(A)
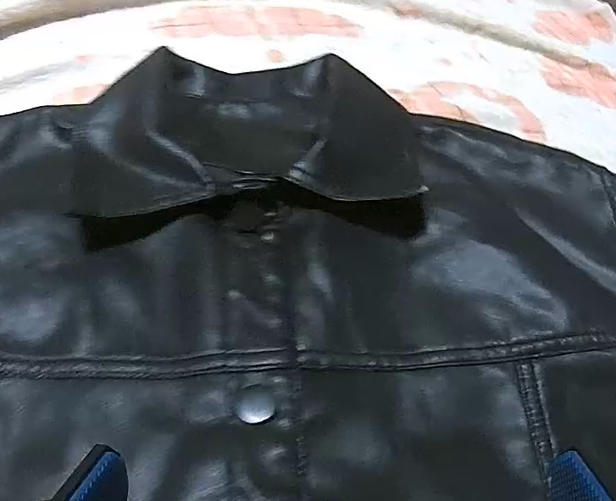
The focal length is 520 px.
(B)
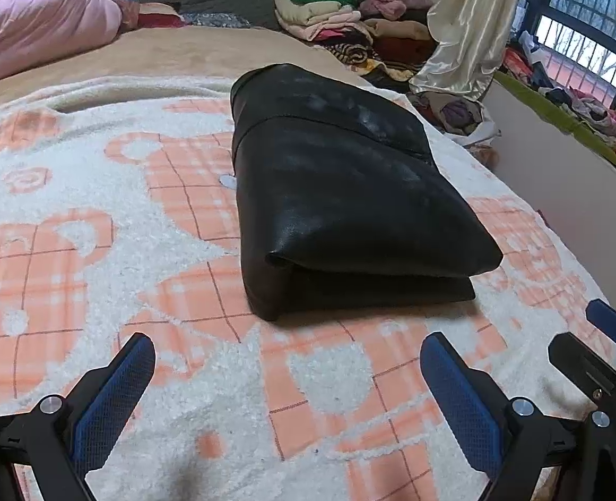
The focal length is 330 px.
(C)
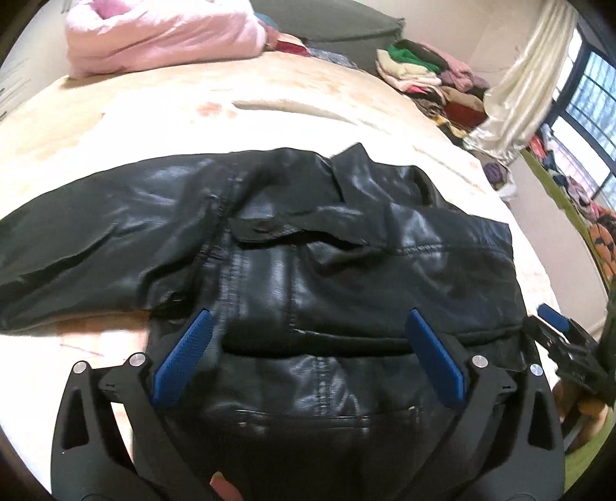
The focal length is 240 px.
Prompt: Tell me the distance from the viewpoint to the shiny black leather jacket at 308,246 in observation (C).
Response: About 16.9 centimeters

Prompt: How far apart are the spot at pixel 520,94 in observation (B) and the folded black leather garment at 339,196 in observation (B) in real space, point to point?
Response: About 189.2 centimeters

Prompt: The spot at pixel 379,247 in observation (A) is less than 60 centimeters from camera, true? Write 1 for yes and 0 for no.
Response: 1

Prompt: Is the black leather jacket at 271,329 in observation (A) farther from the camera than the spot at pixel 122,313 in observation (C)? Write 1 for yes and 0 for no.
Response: 1

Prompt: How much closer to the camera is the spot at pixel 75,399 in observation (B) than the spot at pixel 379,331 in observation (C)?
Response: 9.7 centimeters

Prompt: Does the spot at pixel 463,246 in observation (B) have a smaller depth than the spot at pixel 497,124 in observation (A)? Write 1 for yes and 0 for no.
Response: 1

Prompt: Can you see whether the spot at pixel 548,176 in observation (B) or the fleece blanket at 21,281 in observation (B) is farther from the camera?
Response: The spot at pixel 548,176 in observation (B)

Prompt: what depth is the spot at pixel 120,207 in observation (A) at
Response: About 23.5 centimeters

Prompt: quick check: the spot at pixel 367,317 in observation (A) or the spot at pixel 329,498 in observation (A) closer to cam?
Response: The spot at pixel 329,498 in observation (A)

